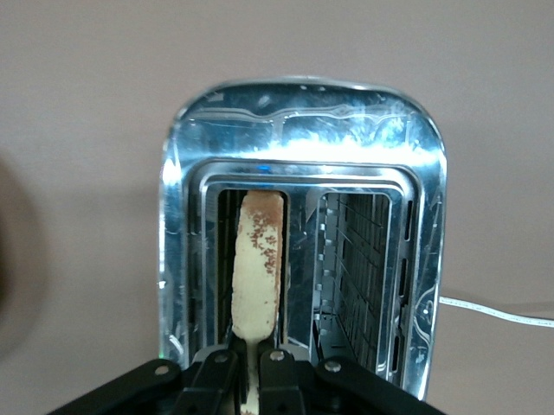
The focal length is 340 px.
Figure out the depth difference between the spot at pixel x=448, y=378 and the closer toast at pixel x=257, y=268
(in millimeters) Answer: Estimated 249 millimetres.
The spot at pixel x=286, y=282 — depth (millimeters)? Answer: Roughly 176 millimetres.
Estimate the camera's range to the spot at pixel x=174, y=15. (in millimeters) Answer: Maybe 323 millimetres.
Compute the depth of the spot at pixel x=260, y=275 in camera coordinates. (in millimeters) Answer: Around 128 millimetres.
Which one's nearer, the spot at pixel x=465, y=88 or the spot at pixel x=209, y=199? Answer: The nearer one is the spot at pixel x=209, y=199.
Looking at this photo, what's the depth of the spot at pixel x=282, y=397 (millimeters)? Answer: About 89 millimetres.
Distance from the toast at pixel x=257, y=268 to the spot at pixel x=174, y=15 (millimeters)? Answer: Roughly 302 millimetres in a straight line.
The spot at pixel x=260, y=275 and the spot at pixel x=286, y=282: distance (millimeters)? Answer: I get 50 millimetres.
